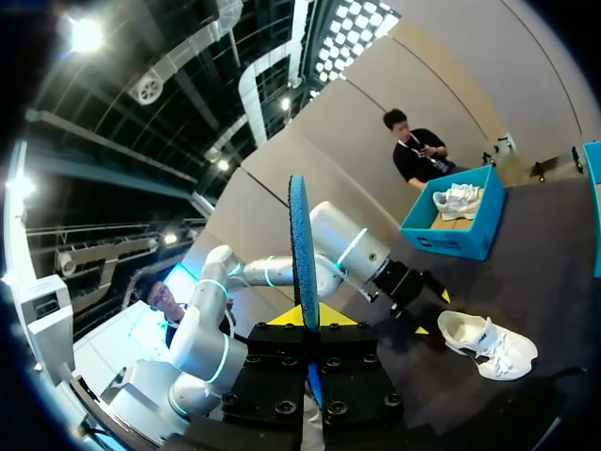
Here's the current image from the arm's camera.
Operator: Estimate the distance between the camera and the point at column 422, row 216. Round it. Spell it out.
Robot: Seventy-six centimetres.
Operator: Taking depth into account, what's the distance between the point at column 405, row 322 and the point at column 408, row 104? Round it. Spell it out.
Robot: Two hundred four centimetres.
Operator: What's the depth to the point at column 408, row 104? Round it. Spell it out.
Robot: One hundred fifty-six centimetres.
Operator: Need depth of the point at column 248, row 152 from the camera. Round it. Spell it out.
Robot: Five hundred ninety-six centimetres.
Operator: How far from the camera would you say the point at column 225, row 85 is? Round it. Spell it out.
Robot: Three hundred seventy-six centimetres.
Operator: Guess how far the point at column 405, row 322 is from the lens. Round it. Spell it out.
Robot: Fifty-five centimetres.
